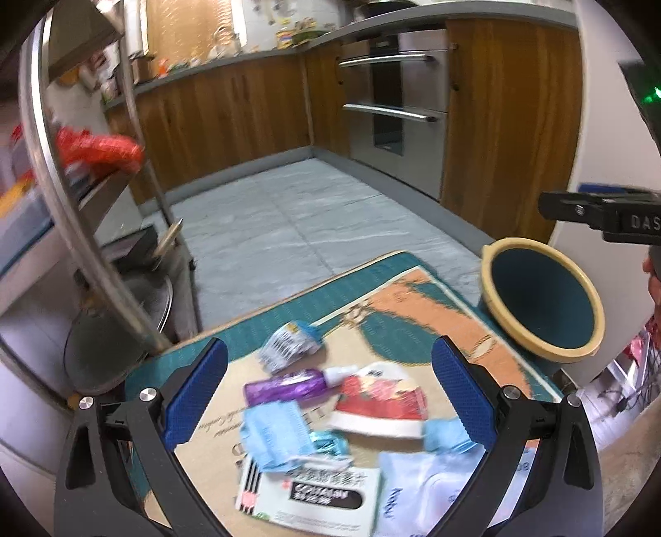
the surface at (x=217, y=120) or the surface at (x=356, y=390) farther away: surface at (x=217, y=120)
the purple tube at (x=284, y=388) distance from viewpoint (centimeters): 24.1
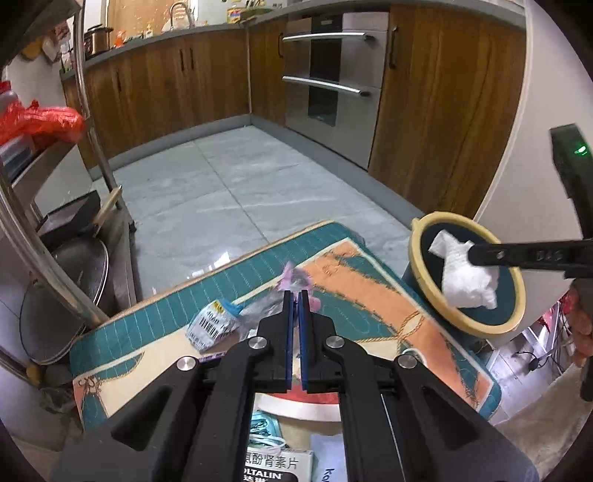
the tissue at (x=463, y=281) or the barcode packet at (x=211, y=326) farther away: barcode packet
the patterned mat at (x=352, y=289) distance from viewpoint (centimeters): 29.6
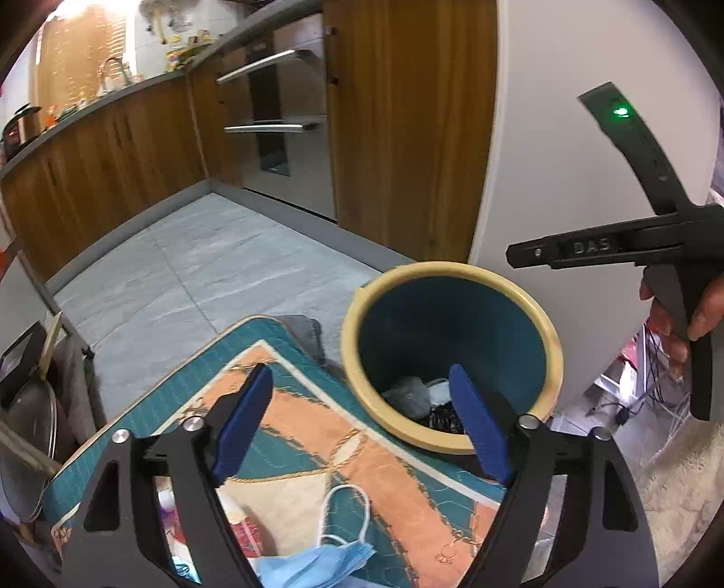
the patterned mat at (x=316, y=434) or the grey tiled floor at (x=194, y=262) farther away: grey tiled floor
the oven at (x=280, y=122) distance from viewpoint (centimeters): 69.2
